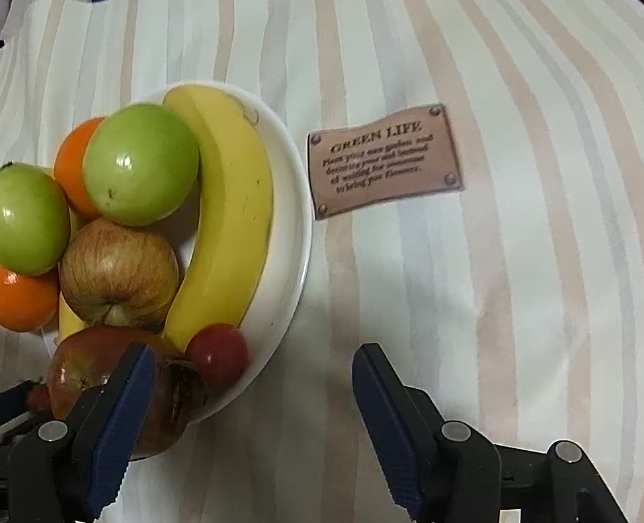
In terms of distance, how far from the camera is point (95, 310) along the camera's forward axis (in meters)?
0.170

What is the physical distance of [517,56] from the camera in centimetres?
18.0

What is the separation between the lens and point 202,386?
16.2 cm

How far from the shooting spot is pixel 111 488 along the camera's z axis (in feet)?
0.221

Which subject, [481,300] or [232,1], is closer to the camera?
[481,300]

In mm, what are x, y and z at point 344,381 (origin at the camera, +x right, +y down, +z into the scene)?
(10, 49, 162)

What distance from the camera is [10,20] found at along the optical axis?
0.763 m

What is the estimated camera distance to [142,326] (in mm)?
183

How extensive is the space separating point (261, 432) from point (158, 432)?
45 mm

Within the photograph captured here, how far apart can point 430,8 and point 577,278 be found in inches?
7.31

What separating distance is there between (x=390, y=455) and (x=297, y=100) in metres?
0.184

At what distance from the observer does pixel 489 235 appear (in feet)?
0.520

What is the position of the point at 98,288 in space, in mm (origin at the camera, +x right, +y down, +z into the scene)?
(-99, 13, 162)

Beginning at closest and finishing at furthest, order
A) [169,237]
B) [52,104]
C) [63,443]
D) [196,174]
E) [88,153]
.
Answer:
[63,443] < [88,153] < [196,174] < [169,237] < [52,104]

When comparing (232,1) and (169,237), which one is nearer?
(169,237)

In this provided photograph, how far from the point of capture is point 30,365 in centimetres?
20.6

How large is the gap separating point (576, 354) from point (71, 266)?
0.221m

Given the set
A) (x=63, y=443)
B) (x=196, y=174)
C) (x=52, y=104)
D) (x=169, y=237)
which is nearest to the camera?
(x=63, y=443)

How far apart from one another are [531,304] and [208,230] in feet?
0.474

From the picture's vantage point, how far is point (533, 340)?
0.473 ft

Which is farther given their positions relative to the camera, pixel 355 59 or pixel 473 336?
pixel 355 59

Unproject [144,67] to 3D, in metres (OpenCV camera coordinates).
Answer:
(-0.125, -0.142, 0.252)

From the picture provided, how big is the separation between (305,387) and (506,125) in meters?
0.146
